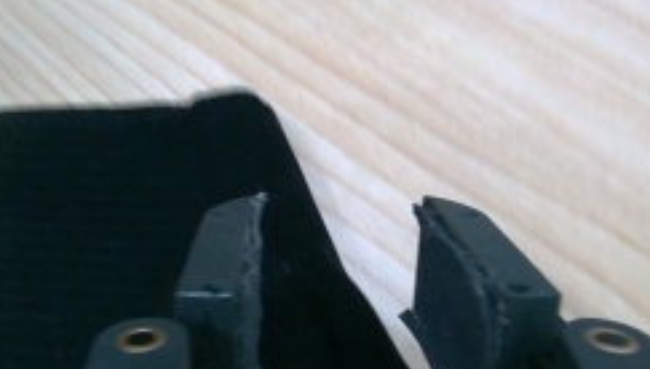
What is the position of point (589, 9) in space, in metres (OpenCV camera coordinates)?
(0.086, -0.057, 0.196)

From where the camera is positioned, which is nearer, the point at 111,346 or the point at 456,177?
the point at 111,346

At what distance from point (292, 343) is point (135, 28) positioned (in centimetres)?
13.5

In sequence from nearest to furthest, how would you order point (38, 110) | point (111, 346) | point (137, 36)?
1. point (111, 346)
2. point (38, 110)
3. point (137, 36)

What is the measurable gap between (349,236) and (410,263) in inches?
0.64

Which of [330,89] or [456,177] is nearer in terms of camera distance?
[456,177]

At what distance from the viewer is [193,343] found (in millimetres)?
69

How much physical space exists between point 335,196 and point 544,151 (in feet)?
0.191

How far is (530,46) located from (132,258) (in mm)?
135

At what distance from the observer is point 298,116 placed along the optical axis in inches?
6.67

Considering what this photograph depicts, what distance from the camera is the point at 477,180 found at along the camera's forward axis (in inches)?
6.10

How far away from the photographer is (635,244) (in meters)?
0.142

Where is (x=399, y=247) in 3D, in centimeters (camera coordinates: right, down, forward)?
(1.8, 1.5, 14.3)

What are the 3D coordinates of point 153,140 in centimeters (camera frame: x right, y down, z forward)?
(-4.6, -1.2, 15.5)

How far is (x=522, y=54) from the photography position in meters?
0.183

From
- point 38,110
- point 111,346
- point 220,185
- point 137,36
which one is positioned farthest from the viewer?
point 137,36

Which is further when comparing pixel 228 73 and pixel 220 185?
pixel 228 73

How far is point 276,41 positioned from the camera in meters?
0.189

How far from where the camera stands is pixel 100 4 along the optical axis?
203mm

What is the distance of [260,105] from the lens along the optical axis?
0.535 ft

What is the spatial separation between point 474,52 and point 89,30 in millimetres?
127

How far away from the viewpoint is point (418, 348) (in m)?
0.110
